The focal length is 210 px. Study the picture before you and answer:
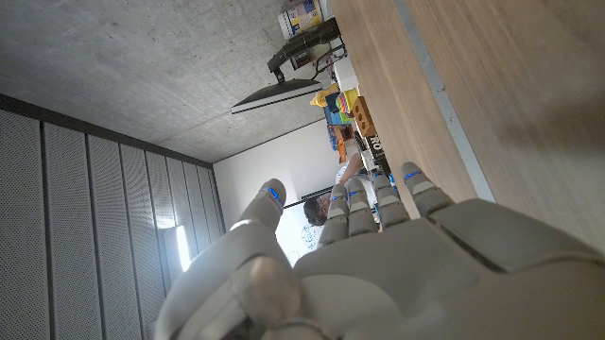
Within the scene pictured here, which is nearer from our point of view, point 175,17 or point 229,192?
point 175,17

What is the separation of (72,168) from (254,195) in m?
1.439

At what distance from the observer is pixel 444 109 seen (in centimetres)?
18.5

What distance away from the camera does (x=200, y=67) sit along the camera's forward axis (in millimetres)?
1242

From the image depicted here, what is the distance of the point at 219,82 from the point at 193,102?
0.265 metres

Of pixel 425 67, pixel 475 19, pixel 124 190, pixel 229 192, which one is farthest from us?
pixel 229 192

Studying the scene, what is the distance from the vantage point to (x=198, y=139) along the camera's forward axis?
196.8cm

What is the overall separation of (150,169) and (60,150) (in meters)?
0.550

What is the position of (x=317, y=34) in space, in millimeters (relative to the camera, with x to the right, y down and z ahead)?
(41, -408, 636)

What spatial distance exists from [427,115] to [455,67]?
0.065 m

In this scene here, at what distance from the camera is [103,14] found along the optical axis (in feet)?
2.814

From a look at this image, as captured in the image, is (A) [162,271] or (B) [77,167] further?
(A) [162,271]

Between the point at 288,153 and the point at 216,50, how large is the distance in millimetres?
1324

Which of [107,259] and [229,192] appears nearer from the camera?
[107,259]

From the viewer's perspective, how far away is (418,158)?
27.5cm

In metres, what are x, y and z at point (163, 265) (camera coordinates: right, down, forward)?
(-1.039, 0.581, 1.549)

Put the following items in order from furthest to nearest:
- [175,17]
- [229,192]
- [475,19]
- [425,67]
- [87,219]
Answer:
[229,192] > [87,219] > [175,17] > [425,67] > [475,19]

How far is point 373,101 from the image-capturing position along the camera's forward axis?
396 mm

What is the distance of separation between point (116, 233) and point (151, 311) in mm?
516

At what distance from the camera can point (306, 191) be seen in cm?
229.0

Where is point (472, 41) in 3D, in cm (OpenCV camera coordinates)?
(10.8, -8.2, 13.4)

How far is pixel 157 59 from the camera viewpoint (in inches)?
43.69

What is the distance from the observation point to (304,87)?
795 mm
